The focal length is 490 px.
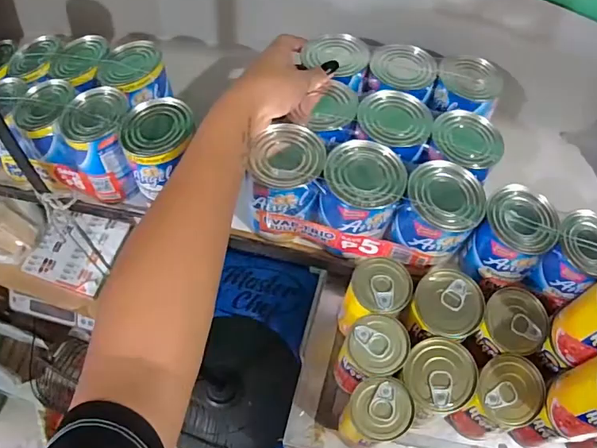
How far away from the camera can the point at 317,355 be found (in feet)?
1.56

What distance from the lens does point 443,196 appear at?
0.42 meters

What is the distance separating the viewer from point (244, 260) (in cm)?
120.0

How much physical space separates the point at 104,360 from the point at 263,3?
0.48 m

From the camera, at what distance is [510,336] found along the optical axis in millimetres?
401

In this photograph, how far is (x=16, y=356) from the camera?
1.35 metres

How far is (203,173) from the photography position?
357 mm

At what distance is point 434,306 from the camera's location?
0.42 metres

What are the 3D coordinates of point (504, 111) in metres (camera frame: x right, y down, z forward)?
(0.271, -0.162, 0.610)

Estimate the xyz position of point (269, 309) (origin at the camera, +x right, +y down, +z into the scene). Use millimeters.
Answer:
(-71, 203, 1159)

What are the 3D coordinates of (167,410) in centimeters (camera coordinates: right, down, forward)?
(-8.4, 11.3, 28.1)

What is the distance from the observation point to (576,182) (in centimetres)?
56.3

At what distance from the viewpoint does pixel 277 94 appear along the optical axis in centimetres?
42.9
